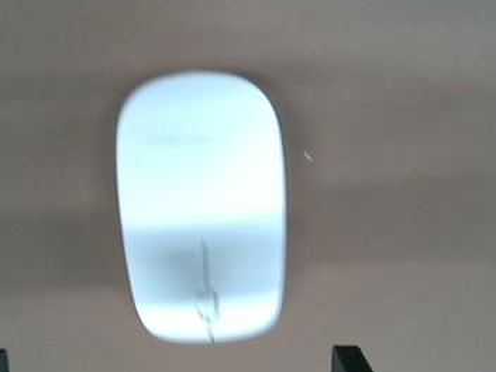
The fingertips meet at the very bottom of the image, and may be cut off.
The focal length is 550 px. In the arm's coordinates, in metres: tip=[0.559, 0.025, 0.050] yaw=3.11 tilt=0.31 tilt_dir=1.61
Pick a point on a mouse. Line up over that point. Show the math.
Mouse: at (200, 209)
Where the gripper would land: (177, 261)
Offset right in the image: about 0.009 m
Offset up in the image: about 0.023 m
Image right, in the arm's axes = (cos(yaw), sin(yaw)) = (cos(3.11), sin(3.11)) = (-1.000, 0.032)
Image up, in the arm's axes = (-sin(yaw), cos(yaw)) = (-0.032, -1.000)
Move = offset right * image right + offset up * image up = 0.009 * (-1.000, 0.032) + 0.023 * (-0.032, -1.000) = (-0.010, -0.023) m
Target = tip + move = (0.559, 0.025) + (-0.010, -0.023) = (0.549, 0.002) m
Distance to move = sqrt((-0.010)^2 + (-0.023)^2) = 0.025 m
Lined up before the move (within 0.02 m)? 0.025 >= 0.02, so no
